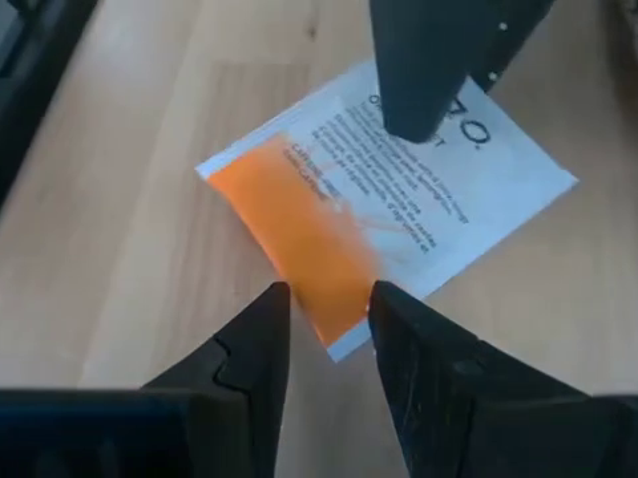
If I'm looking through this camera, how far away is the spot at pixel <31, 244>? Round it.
12 centimetres or so.
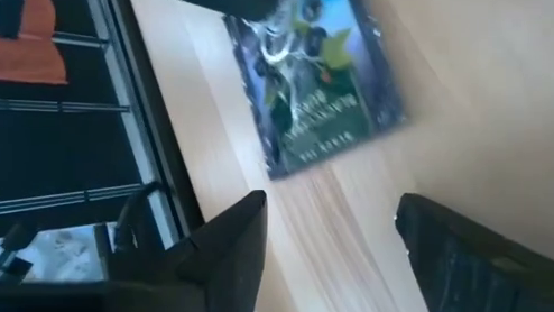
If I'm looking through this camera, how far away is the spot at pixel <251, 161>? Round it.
15 centimetres or so.
